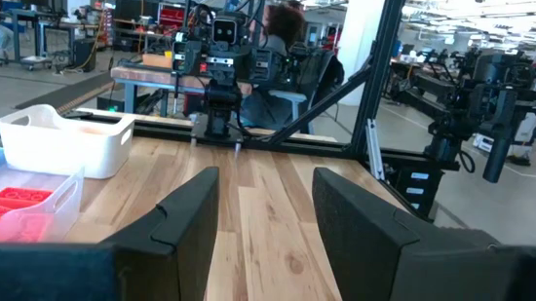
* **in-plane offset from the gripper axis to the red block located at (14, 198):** 12 in left, 6 in down.
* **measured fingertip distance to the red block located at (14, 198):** 17 in.
